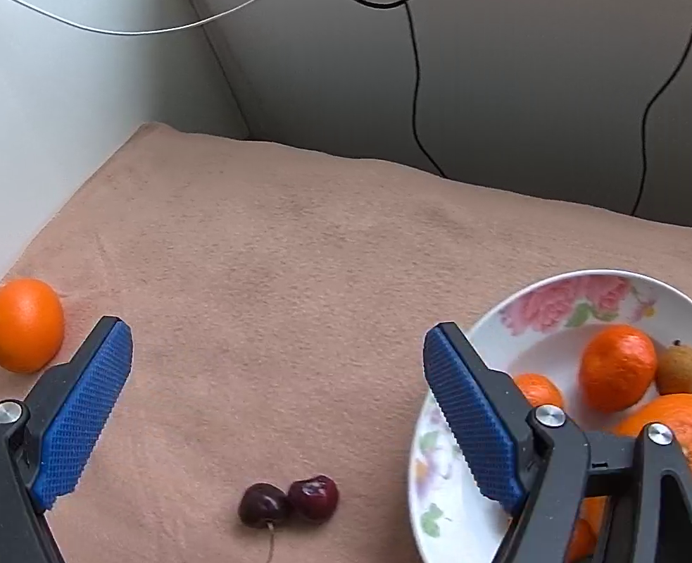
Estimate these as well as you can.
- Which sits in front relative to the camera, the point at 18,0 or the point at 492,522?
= point at 492,522
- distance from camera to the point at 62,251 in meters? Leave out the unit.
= 0.334
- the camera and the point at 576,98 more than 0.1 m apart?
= yes
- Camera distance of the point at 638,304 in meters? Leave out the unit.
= 0.190
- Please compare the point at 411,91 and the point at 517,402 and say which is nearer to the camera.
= point at 517,402
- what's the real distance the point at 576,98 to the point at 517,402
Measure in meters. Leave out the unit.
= 0.340
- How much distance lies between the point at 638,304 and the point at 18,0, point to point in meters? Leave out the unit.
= 0.493
